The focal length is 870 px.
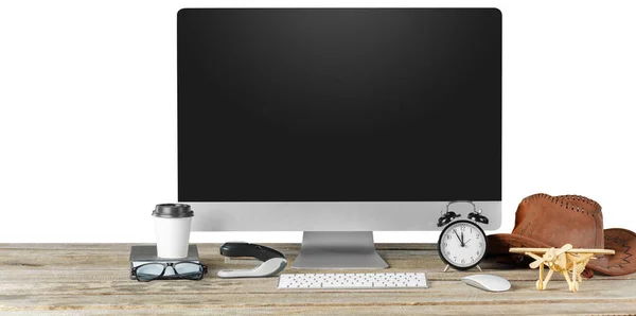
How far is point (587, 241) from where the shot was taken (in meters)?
2.77

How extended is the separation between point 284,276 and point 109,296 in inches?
20.1

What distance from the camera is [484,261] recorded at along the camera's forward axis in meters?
2.88

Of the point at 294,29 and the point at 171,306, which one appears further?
the point at 294,29

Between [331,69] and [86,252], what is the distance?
1.07 m

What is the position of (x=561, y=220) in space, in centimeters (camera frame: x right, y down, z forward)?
(78, 20, 281)

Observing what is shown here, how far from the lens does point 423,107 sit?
9.35 feet

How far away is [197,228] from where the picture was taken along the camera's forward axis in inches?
113

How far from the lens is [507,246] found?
284 centimetres

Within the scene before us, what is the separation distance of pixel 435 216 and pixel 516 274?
1.09 ft

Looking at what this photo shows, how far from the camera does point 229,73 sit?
112 inches

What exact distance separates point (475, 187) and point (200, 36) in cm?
102

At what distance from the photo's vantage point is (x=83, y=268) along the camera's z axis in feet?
9.09

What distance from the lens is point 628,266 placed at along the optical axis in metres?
2.73

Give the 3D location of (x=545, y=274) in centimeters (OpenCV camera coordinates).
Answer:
(71, 36, 272)

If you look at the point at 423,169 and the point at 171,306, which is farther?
the point at 423,169

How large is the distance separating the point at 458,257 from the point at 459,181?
0.88ft

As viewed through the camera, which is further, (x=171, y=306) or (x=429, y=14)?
(x=429, y=14)

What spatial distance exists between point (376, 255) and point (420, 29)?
760 millimetres

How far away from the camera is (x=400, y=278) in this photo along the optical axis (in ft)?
8.43

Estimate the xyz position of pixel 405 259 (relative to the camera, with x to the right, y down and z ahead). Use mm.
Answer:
(294, 341, 2943)
